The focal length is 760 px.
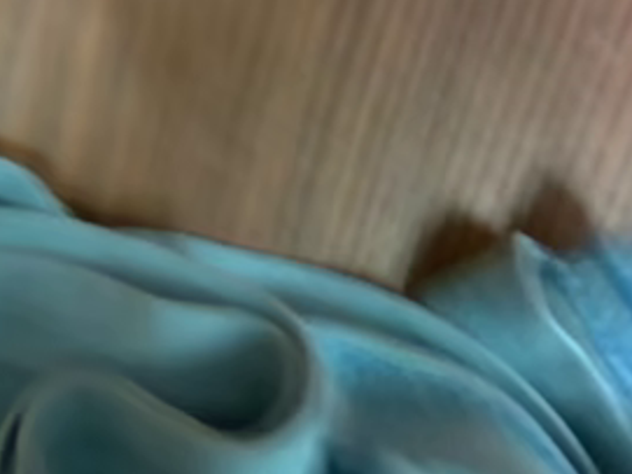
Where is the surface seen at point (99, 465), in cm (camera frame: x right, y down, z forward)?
(-2.6, 2.8, 8.8)

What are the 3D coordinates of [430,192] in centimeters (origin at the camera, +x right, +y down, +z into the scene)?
(1.5, -0.6, 10.9)

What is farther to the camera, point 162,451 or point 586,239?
point 586,239

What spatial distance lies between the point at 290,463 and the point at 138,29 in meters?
0.057

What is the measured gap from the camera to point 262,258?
0.104m

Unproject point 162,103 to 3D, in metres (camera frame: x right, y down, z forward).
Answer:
(-0.020, -0.017, 0.099)

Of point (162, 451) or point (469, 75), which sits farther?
point (469, 75)

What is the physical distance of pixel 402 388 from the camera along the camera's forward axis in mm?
99

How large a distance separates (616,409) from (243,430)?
45 mm

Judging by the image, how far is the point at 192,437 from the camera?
0.283 feet

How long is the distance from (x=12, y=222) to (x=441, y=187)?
5.7cm

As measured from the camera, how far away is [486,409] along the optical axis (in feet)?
0.325

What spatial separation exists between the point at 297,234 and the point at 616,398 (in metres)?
0.044

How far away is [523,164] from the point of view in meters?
0.112

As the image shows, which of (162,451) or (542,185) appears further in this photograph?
(542,185)

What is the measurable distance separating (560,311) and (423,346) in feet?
0.054

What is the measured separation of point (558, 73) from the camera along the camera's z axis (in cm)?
11.0

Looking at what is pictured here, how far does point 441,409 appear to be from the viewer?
0.321 feet

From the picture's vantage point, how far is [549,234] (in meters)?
0.114

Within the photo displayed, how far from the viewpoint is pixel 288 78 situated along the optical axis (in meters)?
0.102
